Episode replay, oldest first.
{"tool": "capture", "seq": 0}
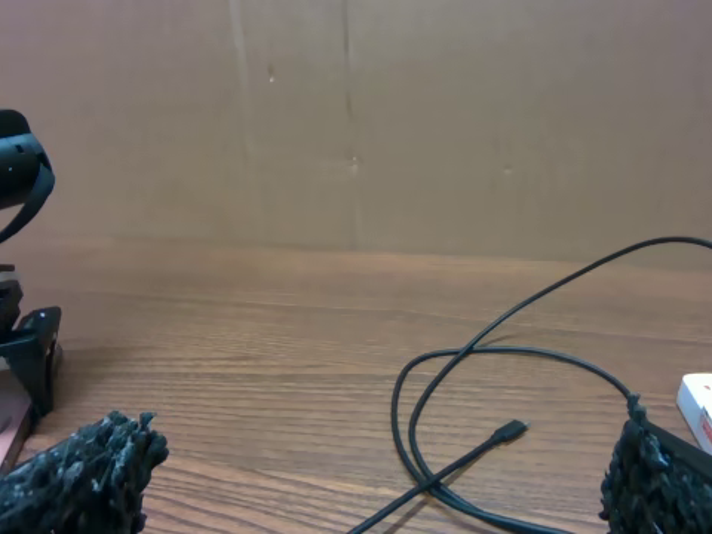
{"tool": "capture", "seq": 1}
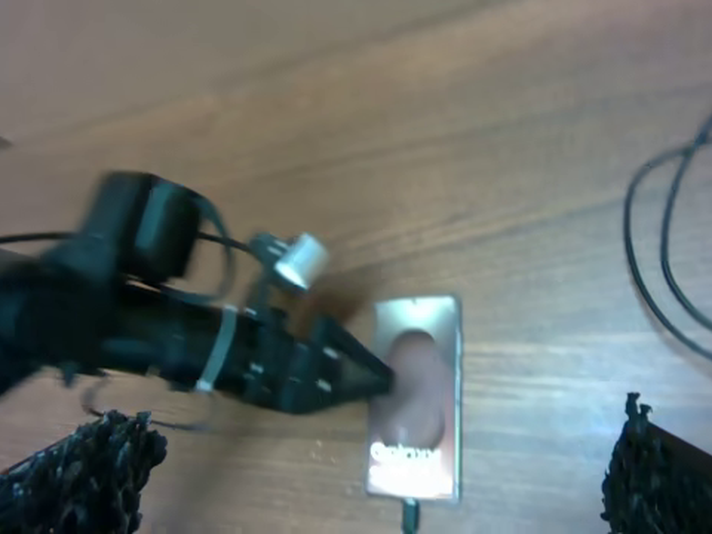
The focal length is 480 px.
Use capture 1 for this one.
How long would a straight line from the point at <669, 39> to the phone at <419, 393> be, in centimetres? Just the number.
38.7
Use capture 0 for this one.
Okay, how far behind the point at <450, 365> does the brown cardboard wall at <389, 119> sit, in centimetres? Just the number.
16.9
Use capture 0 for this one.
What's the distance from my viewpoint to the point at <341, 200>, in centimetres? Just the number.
64.1
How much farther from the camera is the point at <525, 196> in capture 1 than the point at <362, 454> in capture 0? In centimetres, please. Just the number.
8.9
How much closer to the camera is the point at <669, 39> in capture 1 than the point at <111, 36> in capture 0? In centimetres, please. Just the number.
21.8
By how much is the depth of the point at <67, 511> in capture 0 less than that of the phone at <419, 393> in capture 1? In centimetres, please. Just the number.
32.7
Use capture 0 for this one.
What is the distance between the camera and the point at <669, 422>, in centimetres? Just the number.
33.8
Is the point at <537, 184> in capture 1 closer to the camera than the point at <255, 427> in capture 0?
no
